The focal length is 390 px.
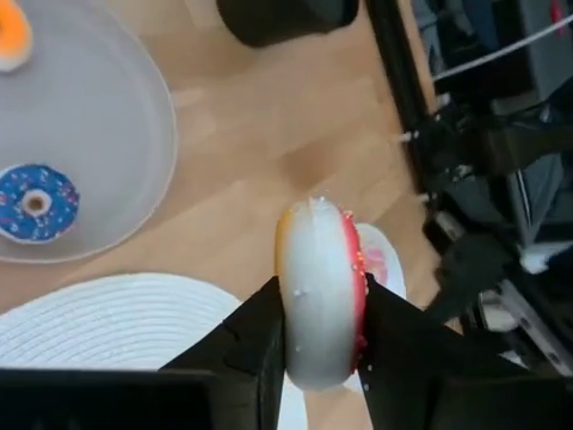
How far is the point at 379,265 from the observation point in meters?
0.484

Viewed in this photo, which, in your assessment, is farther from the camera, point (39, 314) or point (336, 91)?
point (336, 91)

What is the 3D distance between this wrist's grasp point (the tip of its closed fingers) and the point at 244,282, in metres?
0.262

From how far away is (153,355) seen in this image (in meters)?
0.287

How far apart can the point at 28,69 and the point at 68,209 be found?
0.310 feet

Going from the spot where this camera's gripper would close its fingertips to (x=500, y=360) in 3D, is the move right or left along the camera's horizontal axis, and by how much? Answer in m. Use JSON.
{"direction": "right", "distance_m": 0.026}

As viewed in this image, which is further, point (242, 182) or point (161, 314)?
point (242, 182)

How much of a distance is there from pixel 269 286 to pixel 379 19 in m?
0.615

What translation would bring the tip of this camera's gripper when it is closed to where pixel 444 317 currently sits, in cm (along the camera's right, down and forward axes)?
(7.8, 3.4, 9.9)

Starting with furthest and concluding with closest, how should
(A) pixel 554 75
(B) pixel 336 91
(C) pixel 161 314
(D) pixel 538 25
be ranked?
1. (A) pixel 554 75
2. (D) pixel 538 25
3. (B) pixel 336 91
4. (C) pixel 161 314

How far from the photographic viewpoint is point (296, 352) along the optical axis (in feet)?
0.278

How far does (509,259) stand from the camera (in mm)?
211

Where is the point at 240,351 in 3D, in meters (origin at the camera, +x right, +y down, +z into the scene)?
(-0.007, 0.022, 0.061)

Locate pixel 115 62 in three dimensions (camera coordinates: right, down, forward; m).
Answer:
(-0.128, -0.113, 0.284)

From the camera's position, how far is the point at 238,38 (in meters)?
0.388

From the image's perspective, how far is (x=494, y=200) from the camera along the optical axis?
91.8 centimetres

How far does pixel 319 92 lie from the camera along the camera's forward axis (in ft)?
1.582

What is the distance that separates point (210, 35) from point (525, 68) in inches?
27.46

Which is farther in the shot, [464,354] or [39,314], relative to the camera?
[39,314]

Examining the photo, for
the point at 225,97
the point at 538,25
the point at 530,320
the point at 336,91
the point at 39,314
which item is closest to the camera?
the point at 530,320

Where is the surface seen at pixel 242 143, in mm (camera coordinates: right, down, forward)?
(-43, -70, 380)

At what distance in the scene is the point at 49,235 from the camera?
23.0 centimetres

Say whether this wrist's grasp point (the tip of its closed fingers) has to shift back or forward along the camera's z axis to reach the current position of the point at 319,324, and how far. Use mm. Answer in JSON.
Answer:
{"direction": "back", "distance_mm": 27}

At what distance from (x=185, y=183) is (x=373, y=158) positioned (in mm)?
321

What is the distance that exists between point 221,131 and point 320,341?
0.305 m

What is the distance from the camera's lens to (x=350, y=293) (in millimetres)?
85

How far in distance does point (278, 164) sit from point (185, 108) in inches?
4.71
